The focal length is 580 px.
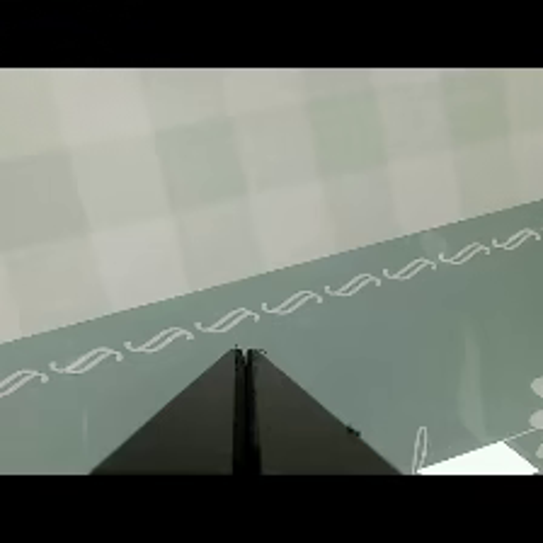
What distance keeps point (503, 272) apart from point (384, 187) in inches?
3.59

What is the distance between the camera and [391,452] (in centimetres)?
32.5

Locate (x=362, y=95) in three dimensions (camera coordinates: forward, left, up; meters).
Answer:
(0.304, -0.057, 0.097)

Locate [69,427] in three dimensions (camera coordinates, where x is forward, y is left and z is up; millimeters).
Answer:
(273, 86, -69)

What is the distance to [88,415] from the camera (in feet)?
0.904

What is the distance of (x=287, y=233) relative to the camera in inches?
11.72

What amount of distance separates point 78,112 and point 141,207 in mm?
51

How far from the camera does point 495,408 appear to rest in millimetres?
343

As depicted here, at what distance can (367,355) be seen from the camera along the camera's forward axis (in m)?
0.316

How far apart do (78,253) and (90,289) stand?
0.018m

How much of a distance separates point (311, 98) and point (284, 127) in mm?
21

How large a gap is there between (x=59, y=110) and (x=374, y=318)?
0.620ft

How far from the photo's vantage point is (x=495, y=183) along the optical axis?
331 millimetres

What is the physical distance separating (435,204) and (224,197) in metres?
0.120

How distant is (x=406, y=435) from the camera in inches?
12.86

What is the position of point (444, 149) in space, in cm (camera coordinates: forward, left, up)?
(32.0, -10.5, 7.3)

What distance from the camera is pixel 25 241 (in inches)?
10.31

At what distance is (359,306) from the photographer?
31.3 cm
